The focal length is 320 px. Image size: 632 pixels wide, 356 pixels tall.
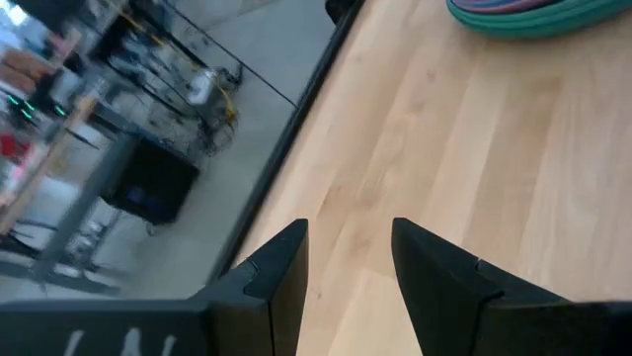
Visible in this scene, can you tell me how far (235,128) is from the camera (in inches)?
100.95

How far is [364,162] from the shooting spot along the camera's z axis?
0.421 meters

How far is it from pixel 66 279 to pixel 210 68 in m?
2.099

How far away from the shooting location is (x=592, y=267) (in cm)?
23.9

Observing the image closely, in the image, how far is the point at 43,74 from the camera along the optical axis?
2611 millimetres

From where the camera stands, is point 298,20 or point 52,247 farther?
point 298,20

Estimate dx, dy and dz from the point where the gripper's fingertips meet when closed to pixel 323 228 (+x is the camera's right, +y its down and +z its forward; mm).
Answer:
(-4, 41, 300)

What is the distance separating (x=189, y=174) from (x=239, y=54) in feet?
4.916

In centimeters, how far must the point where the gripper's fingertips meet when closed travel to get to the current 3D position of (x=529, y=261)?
23.2

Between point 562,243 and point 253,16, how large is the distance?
3.989 m

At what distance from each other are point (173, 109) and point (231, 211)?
1575mm

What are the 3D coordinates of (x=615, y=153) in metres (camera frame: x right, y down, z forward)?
(0.248, -0.023, 0.265)

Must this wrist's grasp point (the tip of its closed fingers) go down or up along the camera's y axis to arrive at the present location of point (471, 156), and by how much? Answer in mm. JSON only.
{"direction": "up", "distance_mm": 46}

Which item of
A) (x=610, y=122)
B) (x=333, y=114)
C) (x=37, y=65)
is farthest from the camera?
(x=37, y=65)

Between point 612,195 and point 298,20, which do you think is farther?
point 298,20

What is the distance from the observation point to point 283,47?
9.236ft

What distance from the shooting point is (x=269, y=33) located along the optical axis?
3.161 m

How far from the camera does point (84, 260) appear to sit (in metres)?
2.475

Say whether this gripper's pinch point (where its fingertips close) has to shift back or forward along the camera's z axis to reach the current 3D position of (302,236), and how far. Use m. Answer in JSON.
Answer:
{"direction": "back", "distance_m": 0.019}

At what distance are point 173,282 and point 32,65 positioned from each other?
85.74 inches

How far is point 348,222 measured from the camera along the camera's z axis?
0.393 m

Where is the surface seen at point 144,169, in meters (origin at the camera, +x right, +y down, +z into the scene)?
(-1.218, -0.085, 2.228)

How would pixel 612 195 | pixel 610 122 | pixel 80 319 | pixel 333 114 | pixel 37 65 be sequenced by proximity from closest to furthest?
pixel 80 319 < pixel 612 195 < pixel 610 122 < pixel 333 114 < pixel 37 65

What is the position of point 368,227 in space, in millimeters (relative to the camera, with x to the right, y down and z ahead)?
(58, 53, 371)

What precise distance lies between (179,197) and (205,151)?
17.96 inches

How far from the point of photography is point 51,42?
2723 millimetres

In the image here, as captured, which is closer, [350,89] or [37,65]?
[350,89]
